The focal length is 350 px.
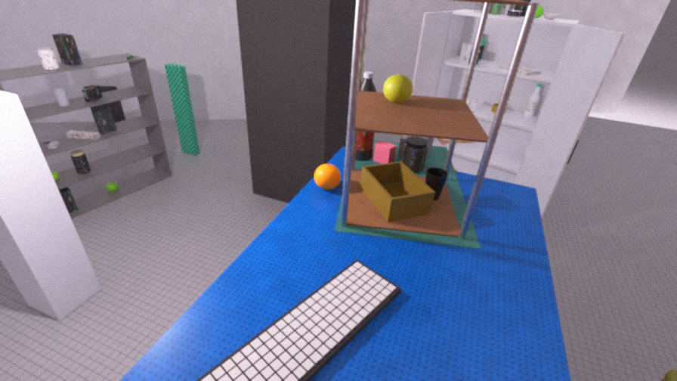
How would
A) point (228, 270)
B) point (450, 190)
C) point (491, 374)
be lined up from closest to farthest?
point (491, 374), point (228, 270), point (450, 190)

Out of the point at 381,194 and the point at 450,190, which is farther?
the point at 450,190

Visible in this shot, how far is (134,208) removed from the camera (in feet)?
7.945

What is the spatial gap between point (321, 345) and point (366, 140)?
0.789 m

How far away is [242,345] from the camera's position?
63.0 centimetres

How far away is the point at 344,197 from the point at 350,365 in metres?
0.410

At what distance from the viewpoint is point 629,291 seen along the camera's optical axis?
2.007 m

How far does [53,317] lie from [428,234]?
1809mm

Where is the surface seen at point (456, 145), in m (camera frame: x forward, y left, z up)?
(2.813, -0.953, 0.363)

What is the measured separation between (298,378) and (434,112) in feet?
2.356

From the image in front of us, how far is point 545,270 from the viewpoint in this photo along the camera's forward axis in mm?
857

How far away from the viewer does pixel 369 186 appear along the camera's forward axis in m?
1.055

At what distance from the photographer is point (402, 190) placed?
1.124 m

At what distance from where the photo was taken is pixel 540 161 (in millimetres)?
2258

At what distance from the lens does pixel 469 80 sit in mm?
1025

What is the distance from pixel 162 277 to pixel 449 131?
174.2 centimetres

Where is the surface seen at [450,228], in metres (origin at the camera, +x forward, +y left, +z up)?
(0.969, -0.312, -0.106)

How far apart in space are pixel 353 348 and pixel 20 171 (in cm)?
148.3

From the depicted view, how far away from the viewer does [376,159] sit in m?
1.296

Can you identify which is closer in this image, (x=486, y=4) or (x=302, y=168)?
(x=486, y=4)

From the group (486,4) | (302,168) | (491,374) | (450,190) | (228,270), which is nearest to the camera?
(491,374)

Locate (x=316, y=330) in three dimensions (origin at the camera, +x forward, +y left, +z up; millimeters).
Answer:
(658, 41, -264)

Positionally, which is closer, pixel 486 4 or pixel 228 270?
pixel 228 270
